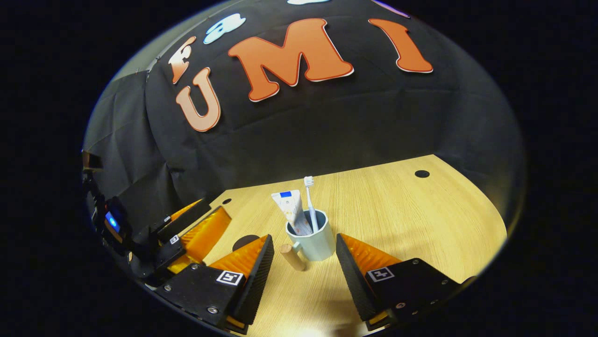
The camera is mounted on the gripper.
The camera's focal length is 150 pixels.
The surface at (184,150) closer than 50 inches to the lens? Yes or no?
yes

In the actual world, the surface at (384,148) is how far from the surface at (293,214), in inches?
17.5 inches

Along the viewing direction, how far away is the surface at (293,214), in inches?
8.1 inches

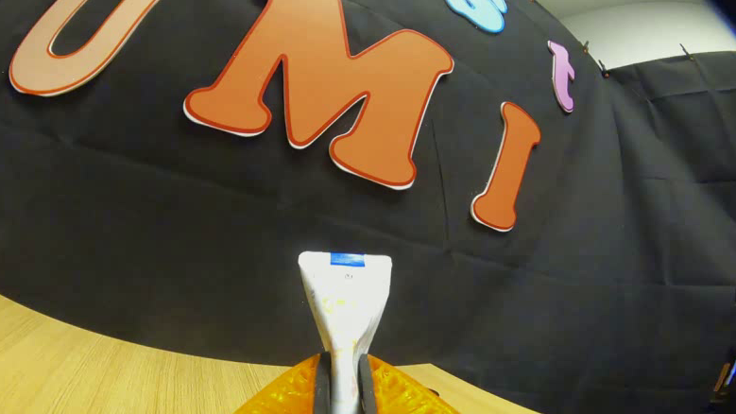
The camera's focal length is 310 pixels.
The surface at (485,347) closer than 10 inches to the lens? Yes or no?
no

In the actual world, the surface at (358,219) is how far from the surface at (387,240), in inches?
2.7 inches

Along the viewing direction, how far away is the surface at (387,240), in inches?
19.4 inches

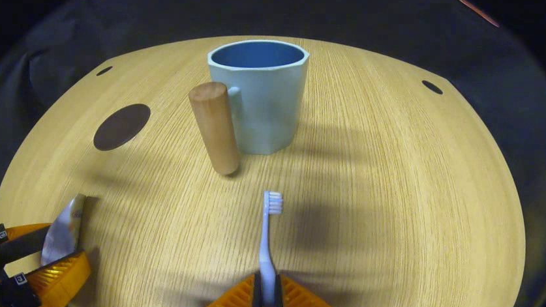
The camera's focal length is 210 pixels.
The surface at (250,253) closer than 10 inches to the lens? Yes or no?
yes

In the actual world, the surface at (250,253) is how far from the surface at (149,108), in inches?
9.8 inches

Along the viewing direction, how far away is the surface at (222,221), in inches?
6.0 inches

